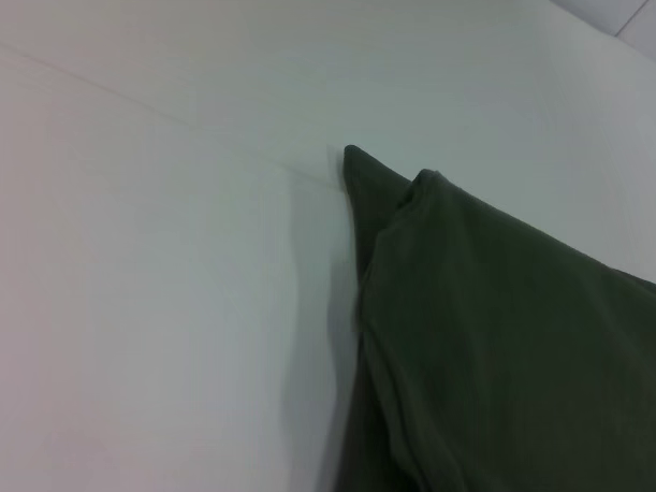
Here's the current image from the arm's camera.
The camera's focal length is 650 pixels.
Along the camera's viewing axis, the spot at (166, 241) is 0.241m out.
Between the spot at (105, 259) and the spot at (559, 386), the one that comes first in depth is the spot at (105, 259).
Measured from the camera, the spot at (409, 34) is 0.503m away.
